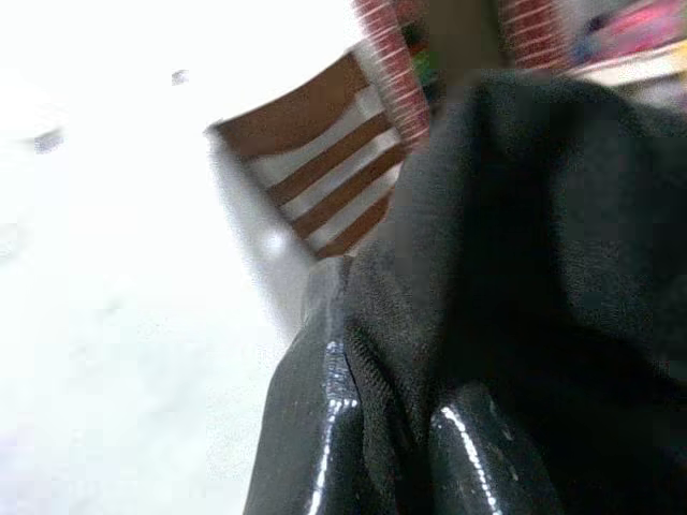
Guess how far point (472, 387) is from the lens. 6.1 cm or so.
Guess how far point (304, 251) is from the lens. 96.1 cm or so.
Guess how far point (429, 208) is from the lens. 7.1 cm or so.
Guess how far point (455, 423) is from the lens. 5.9 cm or so.
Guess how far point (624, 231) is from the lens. 7.3 cm or so.
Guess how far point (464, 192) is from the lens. 7.1 cm or so.
